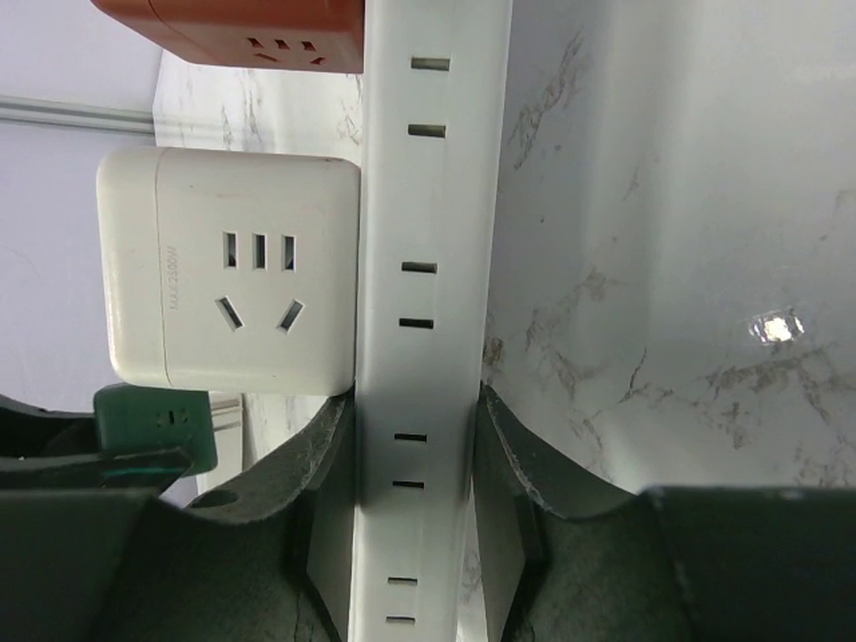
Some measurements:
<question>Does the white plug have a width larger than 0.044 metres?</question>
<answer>yes</answer>
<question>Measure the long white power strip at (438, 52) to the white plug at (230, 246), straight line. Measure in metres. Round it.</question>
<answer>0.06</answer>
